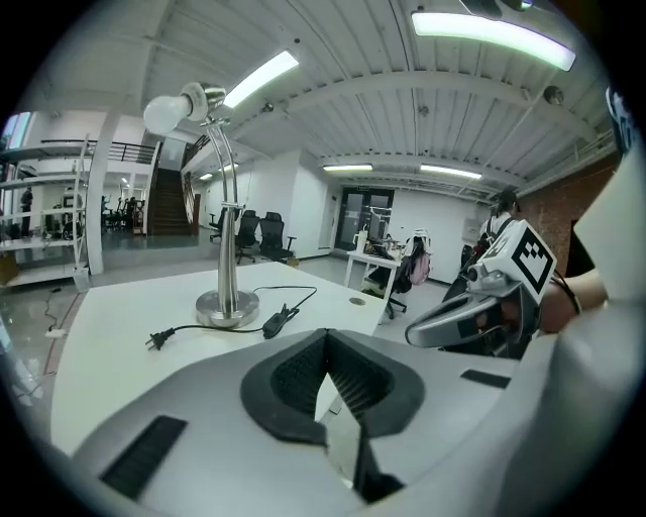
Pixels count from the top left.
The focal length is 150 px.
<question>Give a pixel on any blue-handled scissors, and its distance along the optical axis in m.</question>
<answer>not found</answer>
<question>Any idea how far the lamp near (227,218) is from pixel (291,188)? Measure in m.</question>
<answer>3.48</answer>
